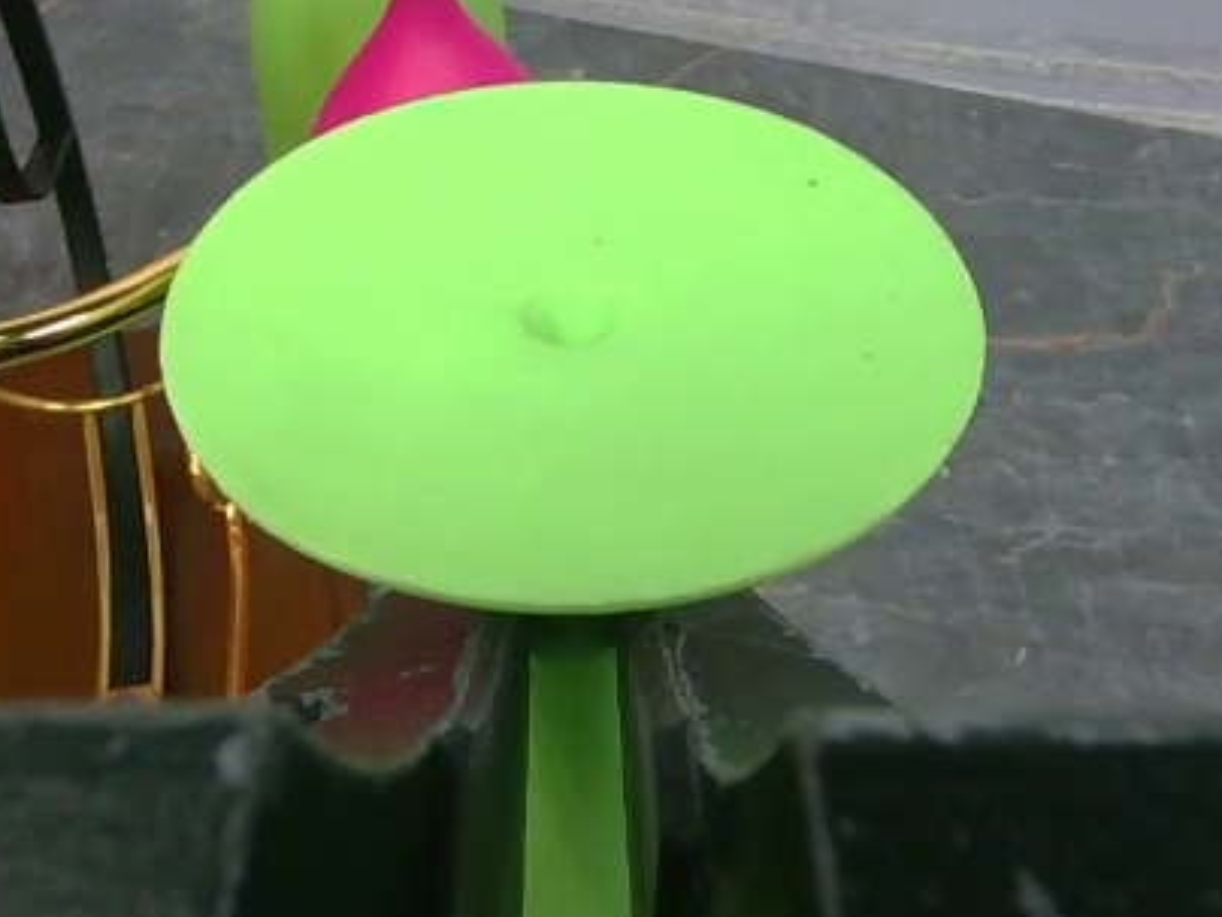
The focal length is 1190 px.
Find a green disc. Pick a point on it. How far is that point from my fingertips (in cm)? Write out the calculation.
Where the fingertips would meet: at (574, 494), depth ≈ 14.9 cm
Green disc: at (539, 349), depth ≈ 10.5 cm
Ahead = object depth - fingertip depth = 10.5 - 14.9 = -4.4 cm
Right of the fingertips ≈ -0.3 cm
Down from the fingertips ≈ -1.8 cm
Total distance = √(ahead² + right² + down²) = √((-4.4)² + (-0.3)² + (-1.8)²) = 4.8 cm
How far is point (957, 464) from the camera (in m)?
0.430
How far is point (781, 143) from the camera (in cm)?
12.5
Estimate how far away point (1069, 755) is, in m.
0.034
